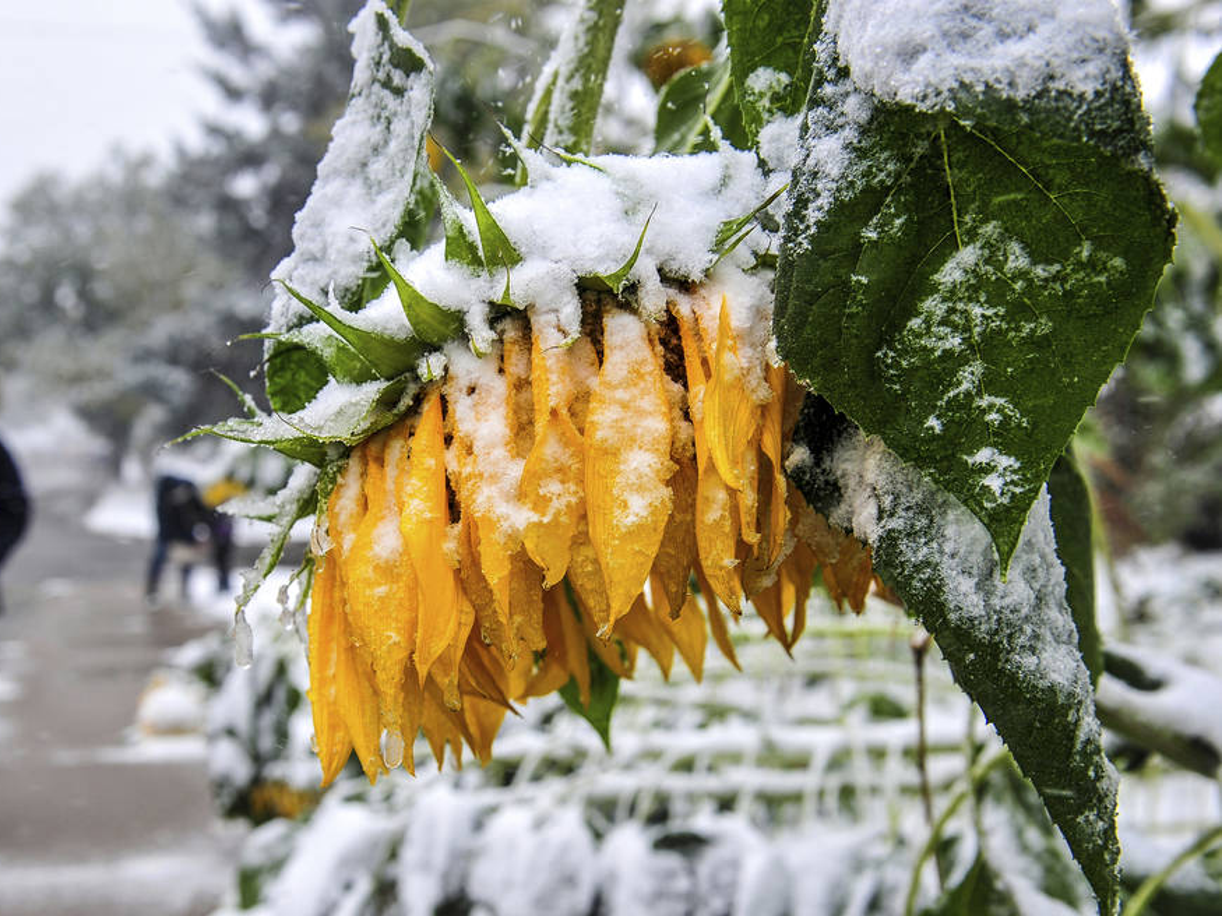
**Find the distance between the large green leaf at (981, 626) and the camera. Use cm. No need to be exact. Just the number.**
48

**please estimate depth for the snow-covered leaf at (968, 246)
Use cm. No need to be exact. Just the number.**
45

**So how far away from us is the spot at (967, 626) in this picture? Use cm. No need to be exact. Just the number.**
48

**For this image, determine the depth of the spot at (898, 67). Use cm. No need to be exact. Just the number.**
43

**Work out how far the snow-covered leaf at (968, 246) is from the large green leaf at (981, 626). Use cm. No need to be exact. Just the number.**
12

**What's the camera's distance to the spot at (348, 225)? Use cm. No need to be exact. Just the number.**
62

